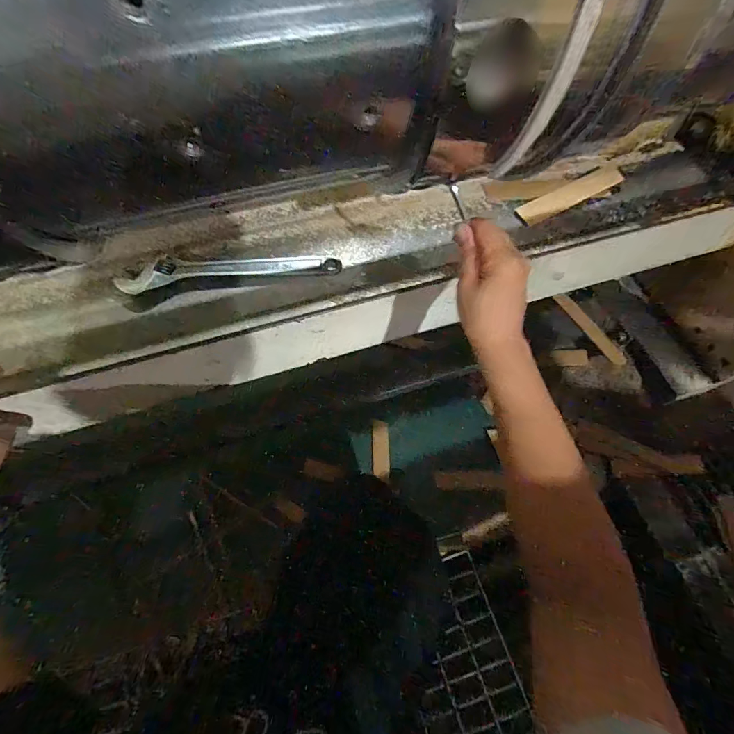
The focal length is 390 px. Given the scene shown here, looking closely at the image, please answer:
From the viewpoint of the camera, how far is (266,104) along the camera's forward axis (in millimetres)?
232

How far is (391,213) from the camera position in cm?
60.1

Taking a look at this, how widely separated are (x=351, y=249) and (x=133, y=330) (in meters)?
0.31

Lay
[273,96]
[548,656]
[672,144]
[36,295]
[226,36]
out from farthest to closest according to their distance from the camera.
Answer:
[672,144]
[36,295]
[548,656]
[273,96]
[226,36]

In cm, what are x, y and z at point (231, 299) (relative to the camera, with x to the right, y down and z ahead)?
(-18.1, -8.9, 52.5)

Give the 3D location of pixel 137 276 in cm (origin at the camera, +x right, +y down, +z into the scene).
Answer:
(-29.8, -11.7, 51.3)

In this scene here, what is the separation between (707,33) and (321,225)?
0.67m

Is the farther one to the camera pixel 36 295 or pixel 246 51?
pixel 36 295

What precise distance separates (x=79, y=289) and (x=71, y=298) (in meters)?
0.01

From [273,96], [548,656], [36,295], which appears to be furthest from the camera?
[36,295]

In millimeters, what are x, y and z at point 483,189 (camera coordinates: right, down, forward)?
(187, -285, 633)

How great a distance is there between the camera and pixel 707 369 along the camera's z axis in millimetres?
782

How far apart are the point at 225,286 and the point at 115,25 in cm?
36.7

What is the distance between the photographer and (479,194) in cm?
62.8

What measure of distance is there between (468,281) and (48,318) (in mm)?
519

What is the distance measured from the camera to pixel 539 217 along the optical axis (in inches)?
23.65

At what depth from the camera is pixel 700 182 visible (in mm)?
638

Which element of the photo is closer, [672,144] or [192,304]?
[192,304]

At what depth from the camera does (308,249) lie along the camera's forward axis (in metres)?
0.57

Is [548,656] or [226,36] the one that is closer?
[226,36]

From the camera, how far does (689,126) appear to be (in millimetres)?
665

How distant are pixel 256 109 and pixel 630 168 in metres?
0.69

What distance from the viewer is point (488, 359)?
350mm
